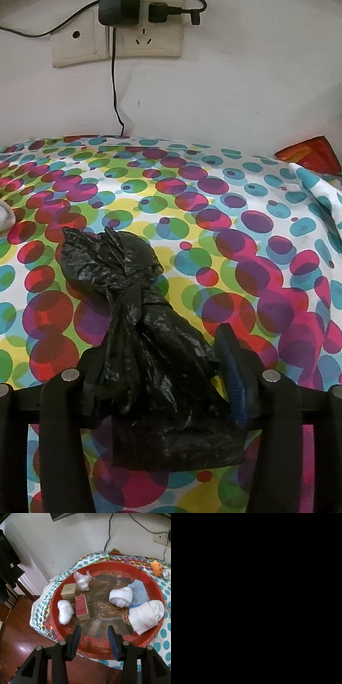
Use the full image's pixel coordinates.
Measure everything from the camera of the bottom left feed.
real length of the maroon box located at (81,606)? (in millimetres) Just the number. 69
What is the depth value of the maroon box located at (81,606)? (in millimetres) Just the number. 204
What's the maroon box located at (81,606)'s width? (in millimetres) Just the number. 33
